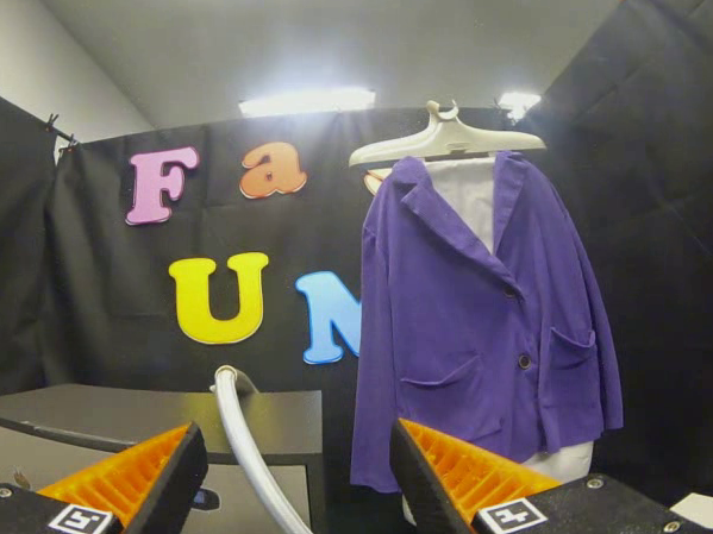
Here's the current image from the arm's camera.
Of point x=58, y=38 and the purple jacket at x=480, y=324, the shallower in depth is the purple jacket at x=480, y=324.
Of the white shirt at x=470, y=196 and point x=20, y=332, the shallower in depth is the white shirt at x=470, y=196.
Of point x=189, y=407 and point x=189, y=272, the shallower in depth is point x=189, y=407.
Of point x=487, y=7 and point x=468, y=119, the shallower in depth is point x=468, y=119.
